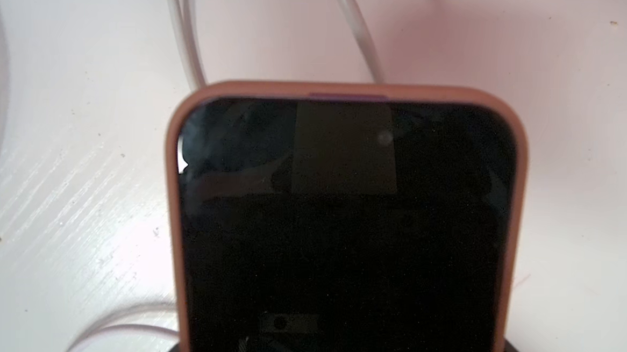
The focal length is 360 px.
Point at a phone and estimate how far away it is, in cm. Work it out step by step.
Location: (344, 195)
Edge pixels: (176, 279), (511, 279)
Size in the image = 511 - 176 = 335 px
Real size ≈ 7.6 cm
Depth = focal length × real size / size in the image = 360 × 7.6 / 335 = 8.2 cm
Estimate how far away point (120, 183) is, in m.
0.166
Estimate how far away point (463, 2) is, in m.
0.165
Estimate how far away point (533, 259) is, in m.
0.173
